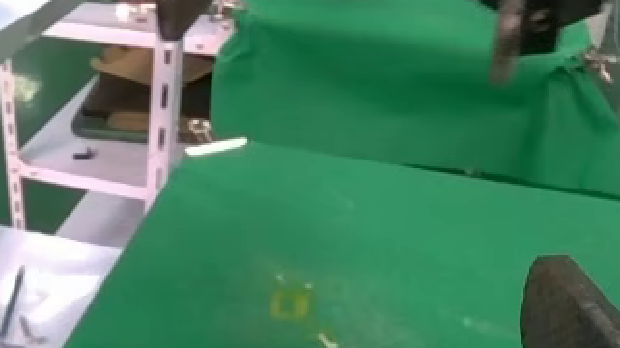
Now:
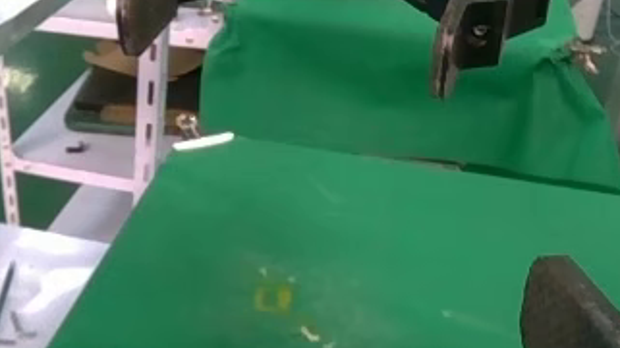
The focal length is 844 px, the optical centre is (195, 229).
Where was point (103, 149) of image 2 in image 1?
[111, 156]
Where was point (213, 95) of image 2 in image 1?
[224, 102]
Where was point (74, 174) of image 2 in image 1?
[81, 181]
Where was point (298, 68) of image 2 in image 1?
[309, 75]
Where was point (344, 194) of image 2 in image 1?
[360, 200]
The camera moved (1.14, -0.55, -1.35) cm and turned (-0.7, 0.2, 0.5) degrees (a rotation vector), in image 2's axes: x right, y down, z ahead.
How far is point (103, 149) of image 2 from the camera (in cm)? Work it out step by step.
Match in image 1: (111, 156)
Lens distortion: small
With the camera's turn undone = (111, 156) rotated by (0.7, -0.2, -0.5) degrees = (107, 146)
Shift in x = 107 - 103 = 4 px, too small to triangulate
Estimated depth ≈ 187.7 cm
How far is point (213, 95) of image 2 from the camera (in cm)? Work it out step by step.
Match in image 1: (224, 102)
Lens distortion: small
With the camera's turn undone = (224, 102) rotated by (0.7, -0.2, -0.5) degrees = (220, 91)
Shift in x = 220 - 213 = 7 px, too small to triangulate
Estimated depth ≈ 149.8 cm
